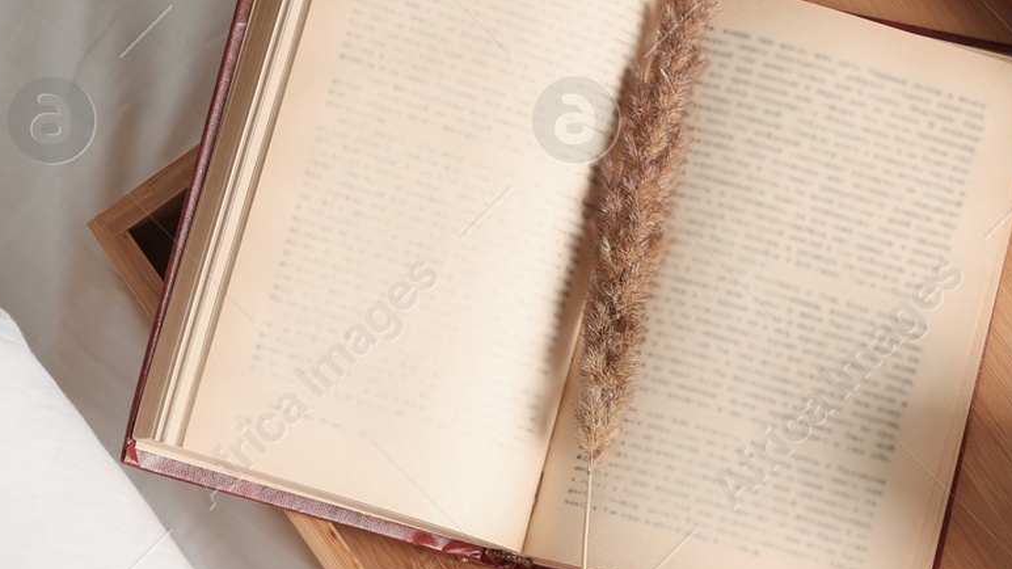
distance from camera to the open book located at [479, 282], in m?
roughly 0.523 m
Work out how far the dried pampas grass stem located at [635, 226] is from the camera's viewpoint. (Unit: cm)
roughly 51.9 cm
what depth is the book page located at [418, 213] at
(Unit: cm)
roughly 52.1 cm
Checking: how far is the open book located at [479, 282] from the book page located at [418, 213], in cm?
roughly 2.8 cm
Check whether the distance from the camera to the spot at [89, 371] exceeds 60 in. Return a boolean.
false
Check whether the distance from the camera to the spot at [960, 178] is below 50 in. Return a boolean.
true
